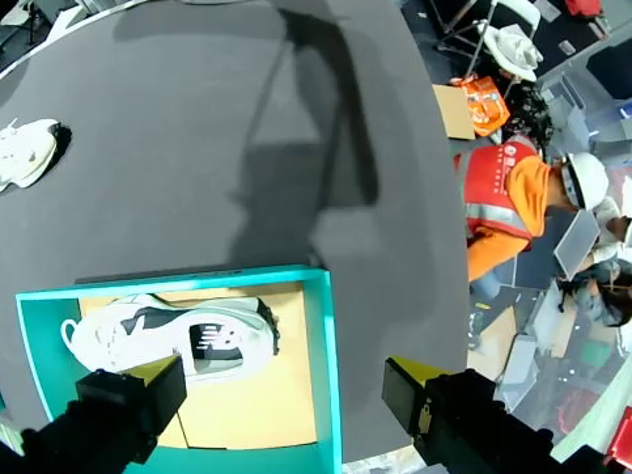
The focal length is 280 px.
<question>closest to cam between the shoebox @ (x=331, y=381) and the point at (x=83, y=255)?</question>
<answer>Going with the shoebox @ (x=331, y=381).</answer>
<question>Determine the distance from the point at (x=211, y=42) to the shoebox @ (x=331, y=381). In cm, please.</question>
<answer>About 54.1 centimetres.</answer>
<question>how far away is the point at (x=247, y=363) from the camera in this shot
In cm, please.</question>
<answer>Maybe 27.3 centimetres.</answer>
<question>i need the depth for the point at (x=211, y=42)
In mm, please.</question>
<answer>I'd say 377 millimetres.</answer>
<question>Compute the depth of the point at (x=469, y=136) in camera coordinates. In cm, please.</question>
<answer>The camera is 128.9 centimetres from the point at (x=469, y=136).</answer>
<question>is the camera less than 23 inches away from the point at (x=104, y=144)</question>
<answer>Yes.</answer>
